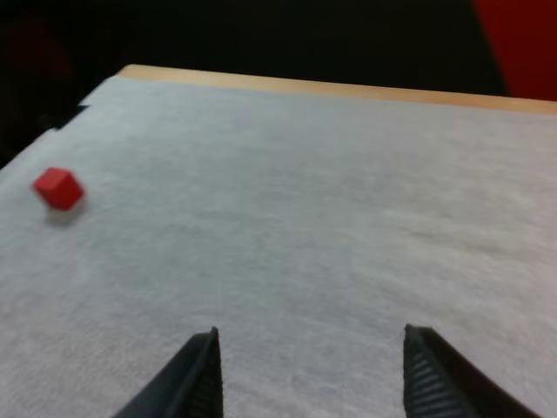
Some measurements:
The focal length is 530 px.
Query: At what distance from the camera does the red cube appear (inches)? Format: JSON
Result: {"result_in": 26.8}
